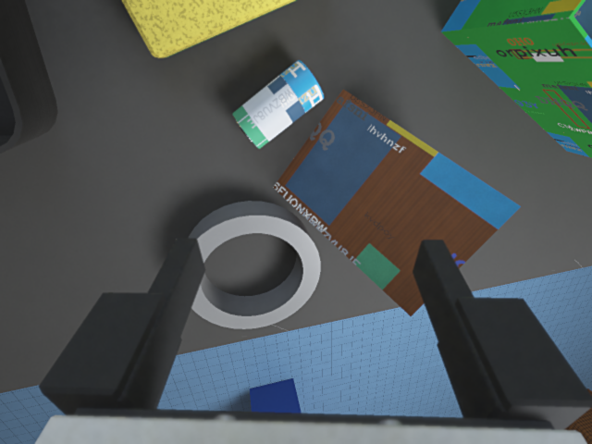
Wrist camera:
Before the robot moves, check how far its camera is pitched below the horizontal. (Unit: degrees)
59°
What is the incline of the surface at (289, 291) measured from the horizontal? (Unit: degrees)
89°
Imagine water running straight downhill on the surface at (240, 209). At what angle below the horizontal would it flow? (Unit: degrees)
90°
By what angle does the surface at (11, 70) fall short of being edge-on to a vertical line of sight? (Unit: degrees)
0°
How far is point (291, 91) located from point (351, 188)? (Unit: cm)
6.9 cm
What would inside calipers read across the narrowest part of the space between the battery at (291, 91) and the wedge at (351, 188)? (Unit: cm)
1.5 cm
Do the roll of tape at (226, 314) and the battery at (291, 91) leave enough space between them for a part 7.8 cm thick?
No
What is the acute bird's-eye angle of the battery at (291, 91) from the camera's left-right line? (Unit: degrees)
35°
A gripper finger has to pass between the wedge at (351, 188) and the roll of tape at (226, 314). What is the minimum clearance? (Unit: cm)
0.9 cm
